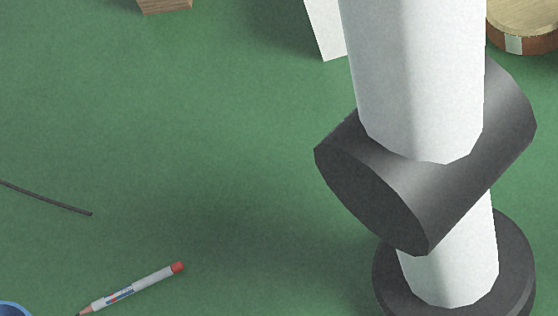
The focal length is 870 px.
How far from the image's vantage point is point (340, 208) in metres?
0.762

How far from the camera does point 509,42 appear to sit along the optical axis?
0.796 m

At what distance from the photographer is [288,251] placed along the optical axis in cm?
75.0

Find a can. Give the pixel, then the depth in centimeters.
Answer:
(530, 12), 79.0 centimeters

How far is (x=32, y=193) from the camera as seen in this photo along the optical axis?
86.5 cm

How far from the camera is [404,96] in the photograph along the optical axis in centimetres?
43.7

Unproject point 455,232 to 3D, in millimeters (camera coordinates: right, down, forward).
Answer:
(114, 48, 559)

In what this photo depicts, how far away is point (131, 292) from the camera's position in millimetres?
763

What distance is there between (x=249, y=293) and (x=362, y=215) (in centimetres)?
20.8

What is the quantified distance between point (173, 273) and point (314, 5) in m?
0.279

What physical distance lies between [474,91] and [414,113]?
36 millimetres

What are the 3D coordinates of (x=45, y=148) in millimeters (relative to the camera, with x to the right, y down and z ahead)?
(-242, -10, 903)

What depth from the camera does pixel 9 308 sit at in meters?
0.685

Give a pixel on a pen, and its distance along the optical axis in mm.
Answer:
(133, 288), 762 mm

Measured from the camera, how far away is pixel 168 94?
902 mm
